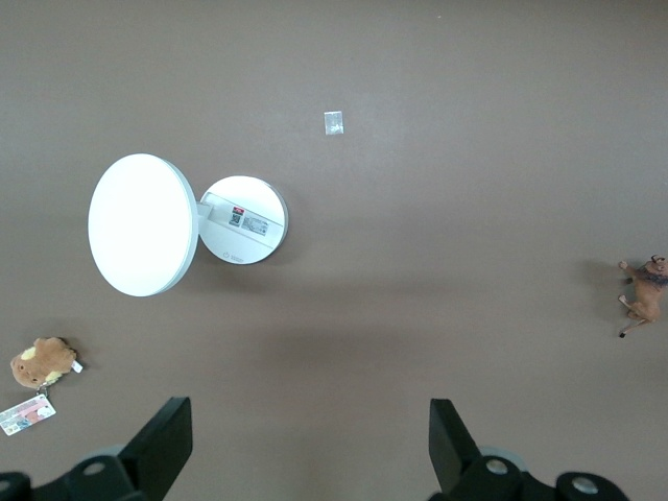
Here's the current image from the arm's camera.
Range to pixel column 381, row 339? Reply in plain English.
By my estimate, pixel column 381, row 339 is 58.9 centimeters from the camera.

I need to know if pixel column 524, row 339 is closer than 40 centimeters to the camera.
nope

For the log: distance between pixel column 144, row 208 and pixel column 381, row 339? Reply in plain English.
The distance separating pixel column 144, row 208 and pixel column 381, row 339 is roughly 38.1 centimeters.

